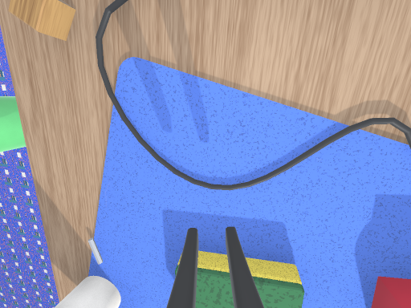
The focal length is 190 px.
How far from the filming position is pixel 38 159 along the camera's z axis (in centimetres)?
19.2

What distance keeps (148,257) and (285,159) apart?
0.166 meters

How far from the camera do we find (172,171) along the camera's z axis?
16.1 centimetres

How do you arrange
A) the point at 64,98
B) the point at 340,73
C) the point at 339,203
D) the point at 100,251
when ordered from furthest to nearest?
the point at 100,251 → the point at 64,98 → the point at 339,203 → the point at 340,73

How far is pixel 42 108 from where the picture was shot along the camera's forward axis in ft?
0.572

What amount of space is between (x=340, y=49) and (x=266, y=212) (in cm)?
12.6

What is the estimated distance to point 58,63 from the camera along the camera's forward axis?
0.524 feet

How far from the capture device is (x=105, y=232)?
198 mm

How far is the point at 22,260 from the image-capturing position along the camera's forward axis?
1713 mm

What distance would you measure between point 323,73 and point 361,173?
0.076 metres

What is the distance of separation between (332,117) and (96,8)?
18.7cm

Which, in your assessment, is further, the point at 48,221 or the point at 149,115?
the point at 48,221

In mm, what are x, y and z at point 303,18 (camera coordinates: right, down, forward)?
(62, -85, 121)

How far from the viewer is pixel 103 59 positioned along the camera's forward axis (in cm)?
14.7

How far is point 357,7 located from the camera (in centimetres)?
11.5

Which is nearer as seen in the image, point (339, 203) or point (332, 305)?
point (339, 203)

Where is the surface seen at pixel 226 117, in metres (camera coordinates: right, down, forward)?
(0.016, -0.027, 0.144)
